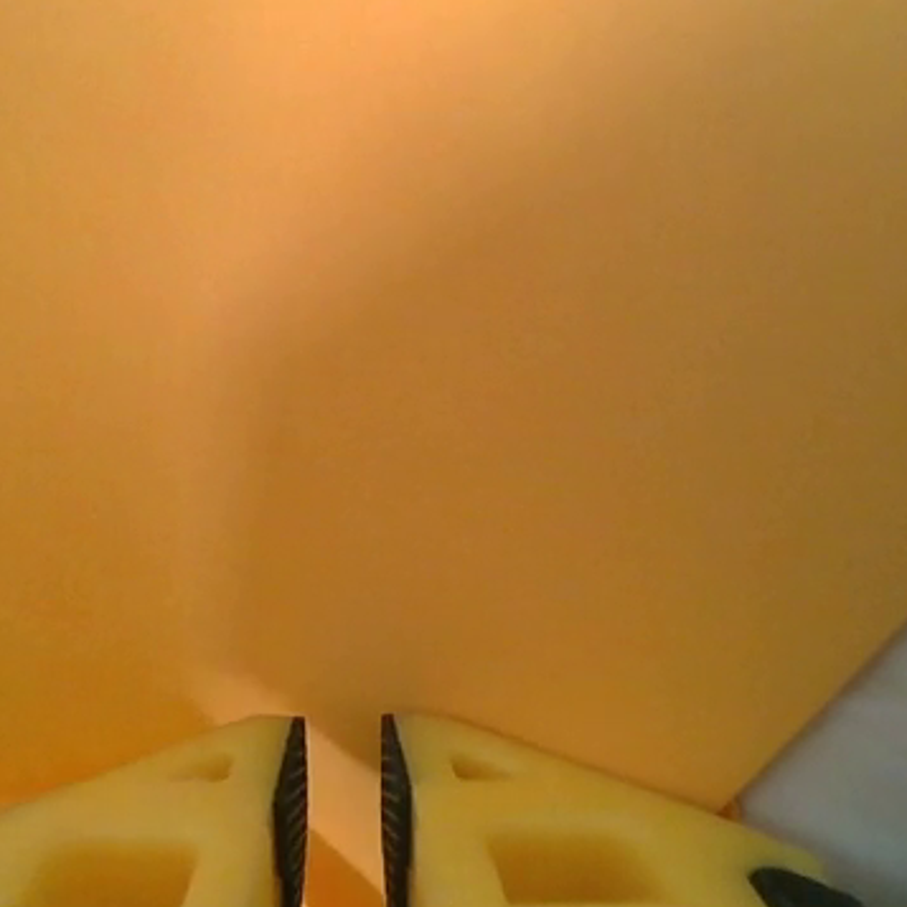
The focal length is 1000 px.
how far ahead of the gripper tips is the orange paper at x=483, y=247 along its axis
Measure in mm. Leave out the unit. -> 7
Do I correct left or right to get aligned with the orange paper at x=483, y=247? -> right
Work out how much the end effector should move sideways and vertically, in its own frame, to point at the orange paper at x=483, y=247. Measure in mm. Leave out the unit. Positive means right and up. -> 11, 48
